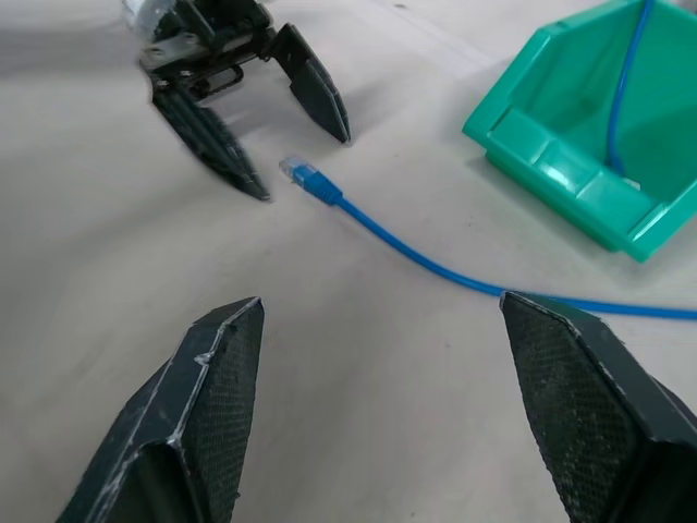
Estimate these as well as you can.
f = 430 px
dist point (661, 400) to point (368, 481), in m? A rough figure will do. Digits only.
0.10
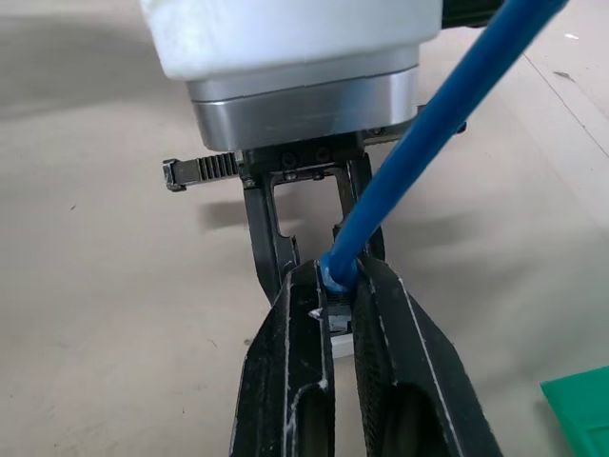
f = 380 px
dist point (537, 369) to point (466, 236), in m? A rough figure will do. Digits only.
0.06
